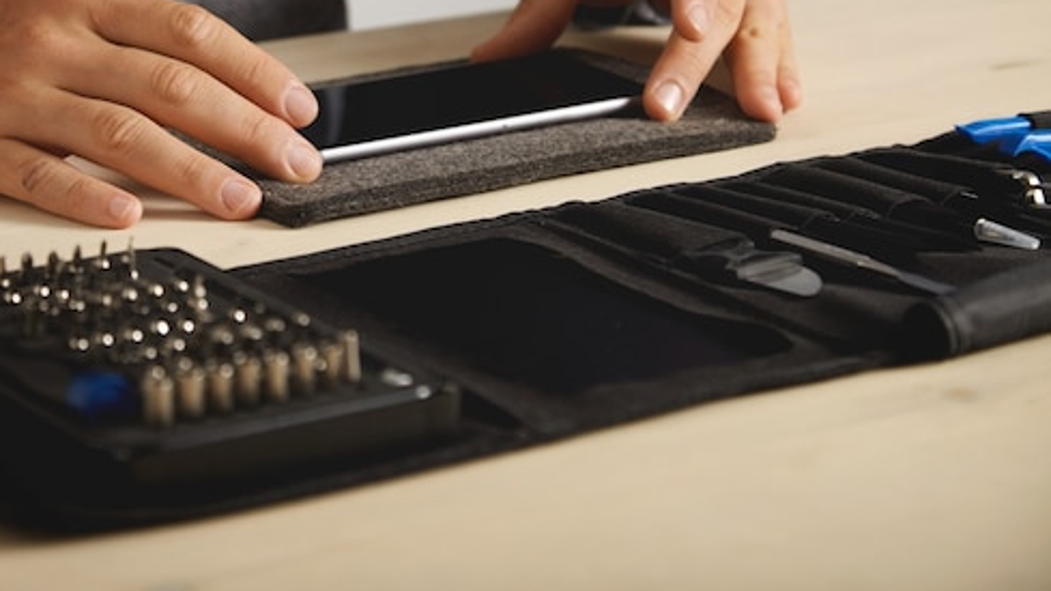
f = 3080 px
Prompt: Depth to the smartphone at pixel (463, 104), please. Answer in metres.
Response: 1.045 metres

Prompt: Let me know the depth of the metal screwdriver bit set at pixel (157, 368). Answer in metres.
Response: 0.754 metres

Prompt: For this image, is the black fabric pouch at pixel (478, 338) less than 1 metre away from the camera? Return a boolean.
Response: True

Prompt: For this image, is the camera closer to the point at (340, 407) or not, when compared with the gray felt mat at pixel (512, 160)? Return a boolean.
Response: True

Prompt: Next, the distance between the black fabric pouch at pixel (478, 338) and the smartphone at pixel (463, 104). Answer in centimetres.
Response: 22.8 centimetres

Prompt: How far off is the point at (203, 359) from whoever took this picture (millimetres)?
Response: 762 millimetres

